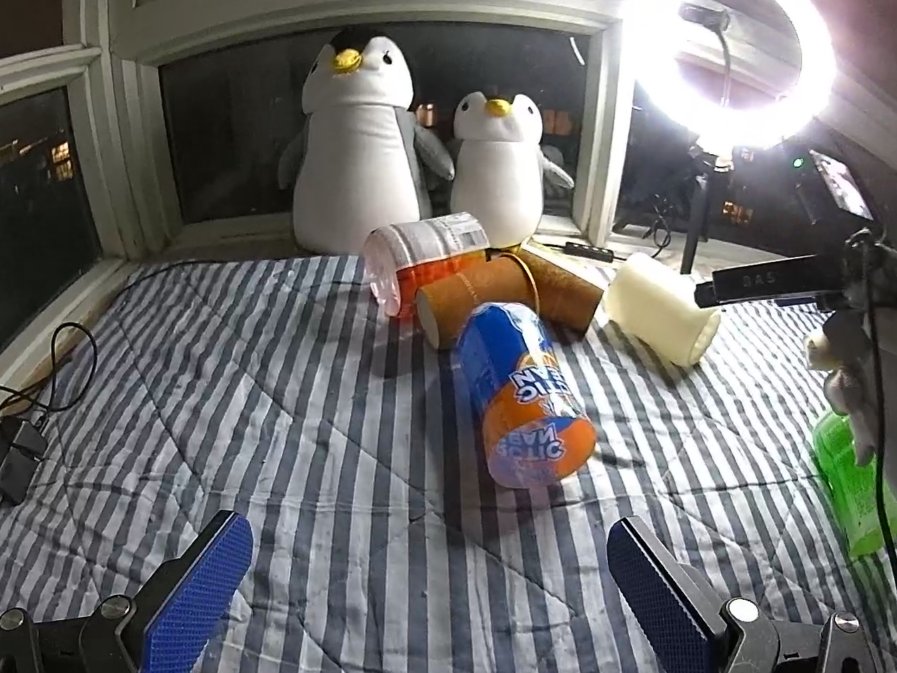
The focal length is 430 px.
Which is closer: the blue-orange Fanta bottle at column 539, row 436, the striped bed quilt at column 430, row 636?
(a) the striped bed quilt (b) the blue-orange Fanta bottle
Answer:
a
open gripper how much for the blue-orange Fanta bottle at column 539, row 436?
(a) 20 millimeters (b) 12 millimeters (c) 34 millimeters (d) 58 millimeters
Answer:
d
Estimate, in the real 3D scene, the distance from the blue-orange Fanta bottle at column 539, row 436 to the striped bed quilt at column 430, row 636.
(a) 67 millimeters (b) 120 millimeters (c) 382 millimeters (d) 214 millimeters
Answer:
b
